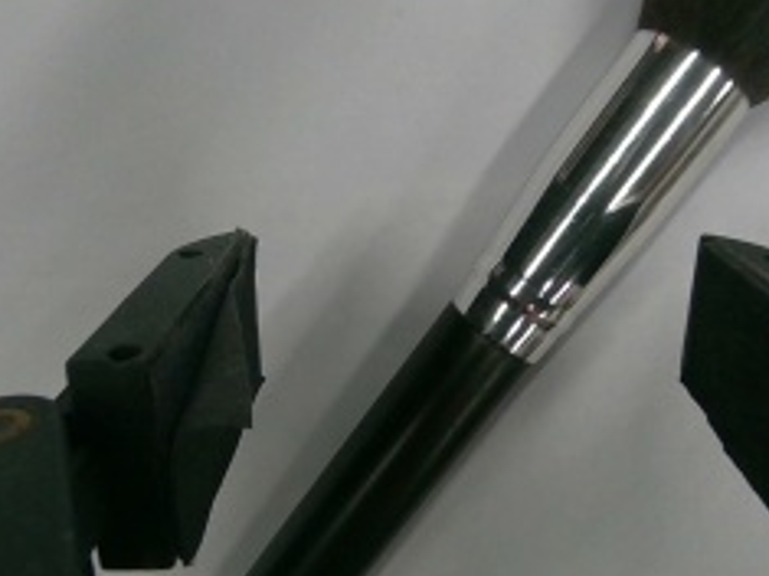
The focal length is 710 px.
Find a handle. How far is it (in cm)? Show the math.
Position in the image: (456, 378)
Endpoints: (327, 471), (400, 526)
Apparent size = sqrt((400 - 327)^2 + (526 - 471)^2) = 91 px
Actual size: about 1.5 cm
Depth = focal length * actual size / apparent size = 710 * 1.5 / 91 = 11.7 cm
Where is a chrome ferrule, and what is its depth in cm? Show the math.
Position in the image: (659, 116)
Endpoints: (487, 337), (704, 58)
Apparent size = sqrt((704 - 487)^2 + (337 - 58)^2) = 353 px
Actual size: about 5.1 cm
Depth = focal length * actual size / apparent size = 710 * 5.1 / 353 = 10.3 cm
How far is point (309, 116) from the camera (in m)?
0.12
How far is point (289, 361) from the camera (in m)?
0.12
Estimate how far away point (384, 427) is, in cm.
11.2
